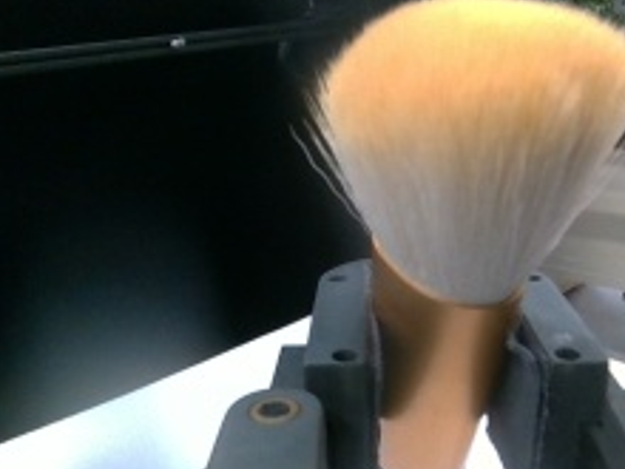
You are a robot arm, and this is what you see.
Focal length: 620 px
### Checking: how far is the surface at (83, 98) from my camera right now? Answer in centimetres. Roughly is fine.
Around 129 centimetres.

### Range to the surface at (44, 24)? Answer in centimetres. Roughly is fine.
Around 123 centimetres.

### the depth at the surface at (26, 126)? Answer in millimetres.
Around 1241 millimetres.

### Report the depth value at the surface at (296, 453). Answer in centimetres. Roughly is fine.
Around 6 centimetres.

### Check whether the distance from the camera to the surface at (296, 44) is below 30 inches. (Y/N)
N.

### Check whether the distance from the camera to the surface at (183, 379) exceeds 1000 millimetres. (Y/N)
N.

